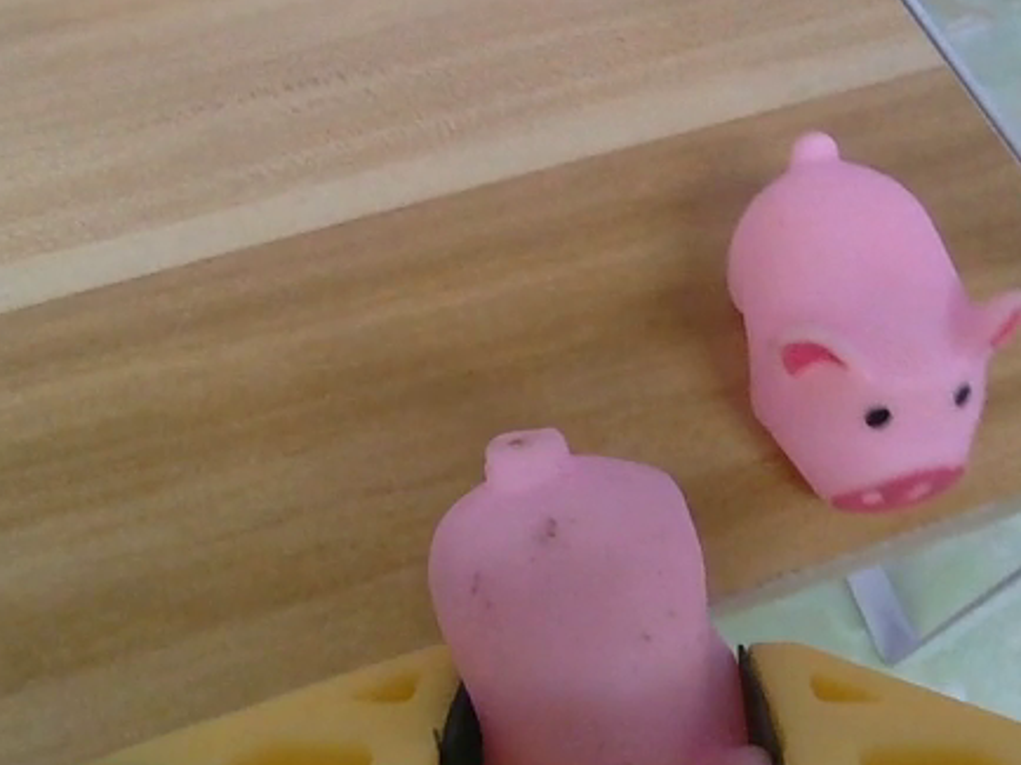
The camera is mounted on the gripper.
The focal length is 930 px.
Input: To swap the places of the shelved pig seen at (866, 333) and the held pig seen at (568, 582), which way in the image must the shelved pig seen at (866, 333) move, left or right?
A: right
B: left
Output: B
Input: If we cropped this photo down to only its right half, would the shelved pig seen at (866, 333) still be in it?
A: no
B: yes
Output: B
